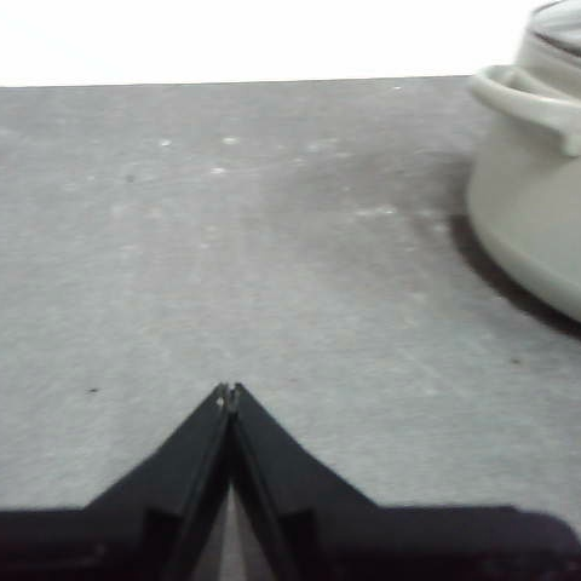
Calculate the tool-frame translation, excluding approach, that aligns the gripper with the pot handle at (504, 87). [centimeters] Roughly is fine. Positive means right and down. [13, -7]
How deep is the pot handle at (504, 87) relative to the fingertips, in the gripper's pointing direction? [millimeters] 170
